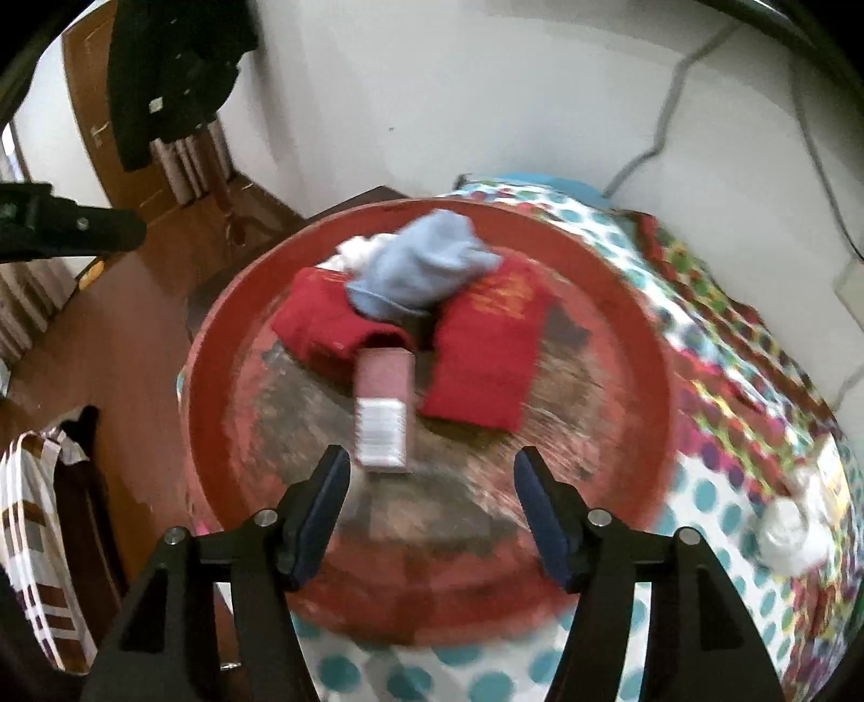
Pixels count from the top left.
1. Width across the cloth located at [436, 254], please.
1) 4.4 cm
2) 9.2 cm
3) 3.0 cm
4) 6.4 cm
1
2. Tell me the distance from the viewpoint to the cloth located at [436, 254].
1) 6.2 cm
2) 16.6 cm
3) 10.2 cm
2
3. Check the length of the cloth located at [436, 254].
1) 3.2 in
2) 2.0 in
1
